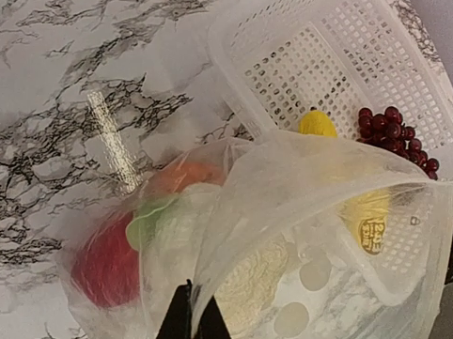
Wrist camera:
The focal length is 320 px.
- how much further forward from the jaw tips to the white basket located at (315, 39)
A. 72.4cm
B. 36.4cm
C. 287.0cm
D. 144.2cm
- B
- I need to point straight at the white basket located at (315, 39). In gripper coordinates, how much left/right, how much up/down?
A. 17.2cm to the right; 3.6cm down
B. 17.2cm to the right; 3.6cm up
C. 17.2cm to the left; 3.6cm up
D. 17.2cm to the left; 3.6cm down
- B
